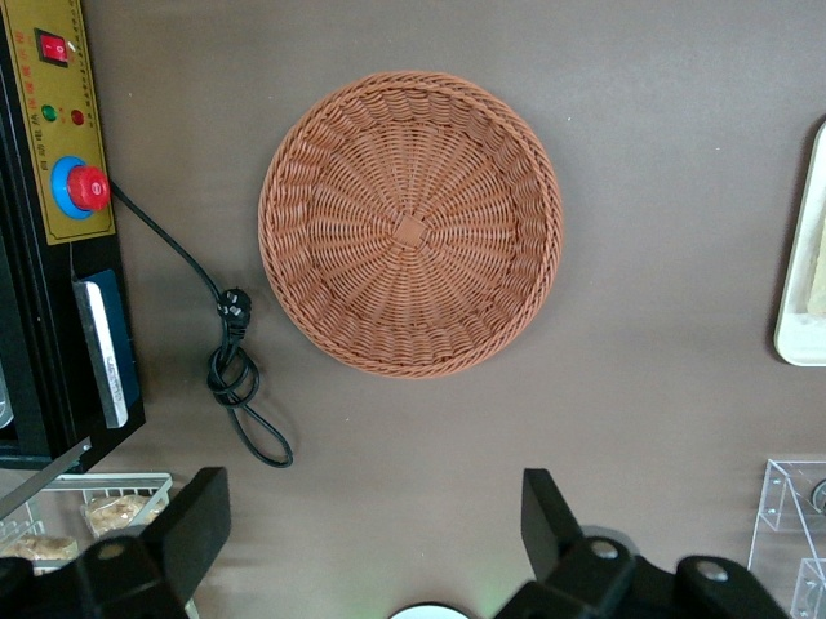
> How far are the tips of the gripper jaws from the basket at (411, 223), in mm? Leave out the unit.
383
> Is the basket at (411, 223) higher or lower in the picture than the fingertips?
higher
